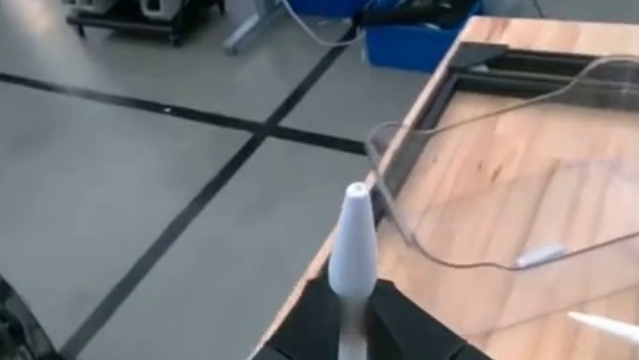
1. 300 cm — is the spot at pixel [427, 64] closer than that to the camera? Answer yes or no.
yes
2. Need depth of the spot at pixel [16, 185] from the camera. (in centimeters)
215.6
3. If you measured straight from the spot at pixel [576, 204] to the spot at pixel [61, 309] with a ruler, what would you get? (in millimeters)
1608
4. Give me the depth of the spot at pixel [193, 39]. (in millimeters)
2868
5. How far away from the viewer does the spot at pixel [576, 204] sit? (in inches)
18.8
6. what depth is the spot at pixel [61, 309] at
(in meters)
1.611
